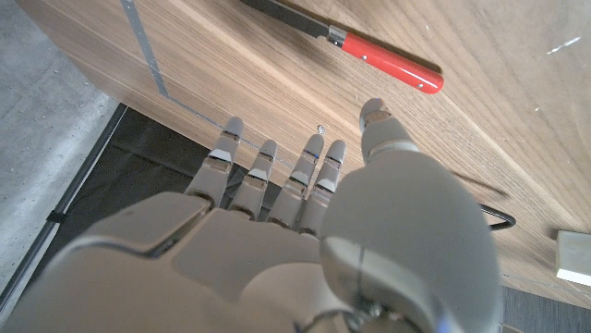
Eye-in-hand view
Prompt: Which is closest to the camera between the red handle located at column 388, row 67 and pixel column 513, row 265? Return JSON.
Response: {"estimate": "red handle located at column 388, row 67"}

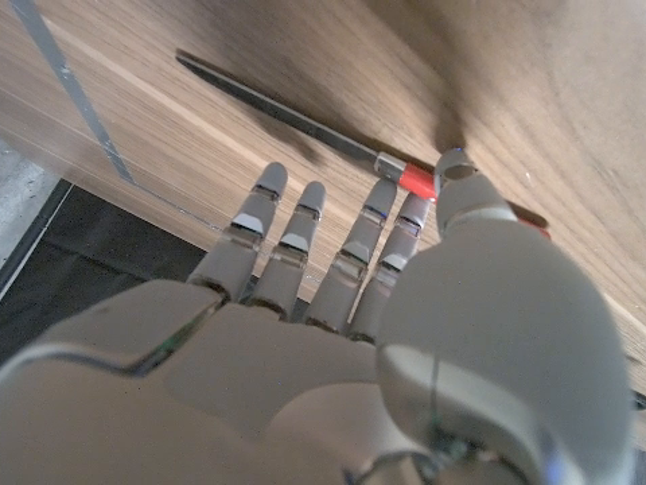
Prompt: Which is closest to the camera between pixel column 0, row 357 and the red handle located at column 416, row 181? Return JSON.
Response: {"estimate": "red handle located at column 416, row 181"}

